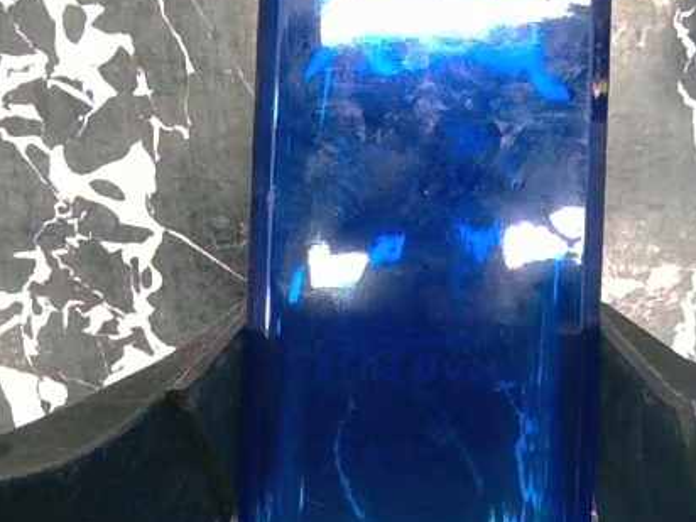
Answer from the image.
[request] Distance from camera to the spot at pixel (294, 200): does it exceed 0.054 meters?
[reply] yes
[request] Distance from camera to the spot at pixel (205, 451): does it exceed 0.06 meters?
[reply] yes
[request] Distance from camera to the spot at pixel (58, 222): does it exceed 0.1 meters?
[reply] yes
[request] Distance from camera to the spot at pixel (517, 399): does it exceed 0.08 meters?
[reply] yes
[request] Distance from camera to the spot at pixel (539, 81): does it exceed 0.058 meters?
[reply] yes
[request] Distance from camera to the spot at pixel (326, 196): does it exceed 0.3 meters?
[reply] no
